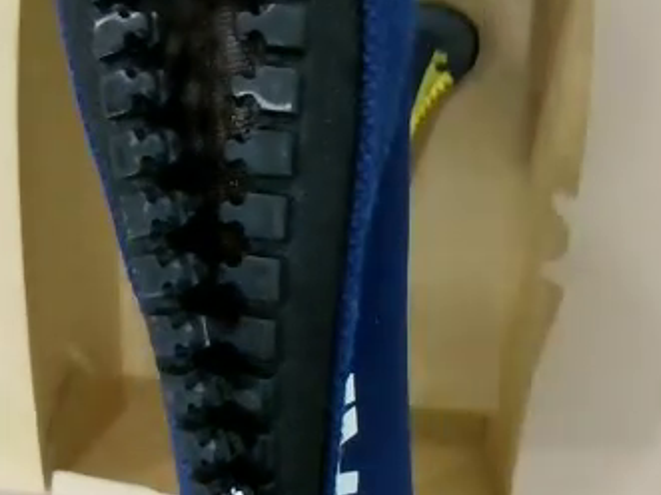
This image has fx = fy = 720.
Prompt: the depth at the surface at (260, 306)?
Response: Roughly 8.0 centimeters

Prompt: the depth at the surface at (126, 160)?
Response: Roughly 7.6 centimeters

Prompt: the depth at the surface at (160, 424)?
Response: Roughly 32.9 centimeters

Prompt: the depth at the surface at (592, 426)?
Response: Roughly 32.6 centimeters

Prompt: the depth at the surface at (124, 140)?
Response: Roughly 7.5 centimeters

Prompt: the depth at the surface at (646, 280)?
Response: Roughly 30.7 centimeters

